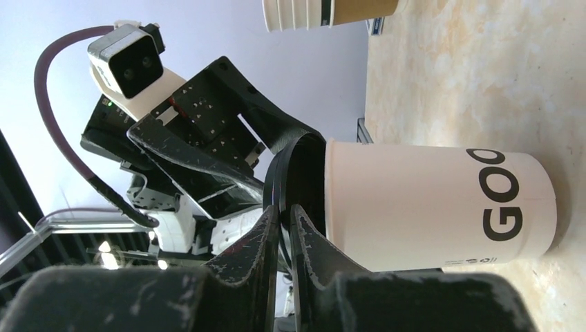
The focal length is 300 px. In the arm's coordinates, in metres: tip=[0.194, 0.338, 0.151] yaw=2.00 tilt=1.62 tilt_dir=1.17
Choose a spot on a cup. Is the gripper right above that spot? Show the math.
Cup: pixel (432, 207)
Spot straight below the gripper: (458, 211)
Error right in the picture ~ -0.001 m
Error up in the picture ~ -0.002 m
Picture right, in the arm's axes = (cos(yaw), sin(yaw)) = (cos(2.00), sin(2.00)) = (-0.416, 0.909)
Picture up, in the arm's axes = (-sin(yaw), cos(yaw)) = (-0.909, -0.416)
Move = error right * picture right + error up * picture up = -0.001 * (-0.416, 0.909) + (-0.002) * (-0.909, -0.416) = (0.002, 0.000) m
New position = tip + move = (0.194, 0.338) + (0.002, 0.000) = (0.196, 0.338) m
Length of the move = sqrt(0.002**2 + 0.000**2) = 0.002 m
Lined up (within 0.02 m)? 0.002 < 0.02, so yes
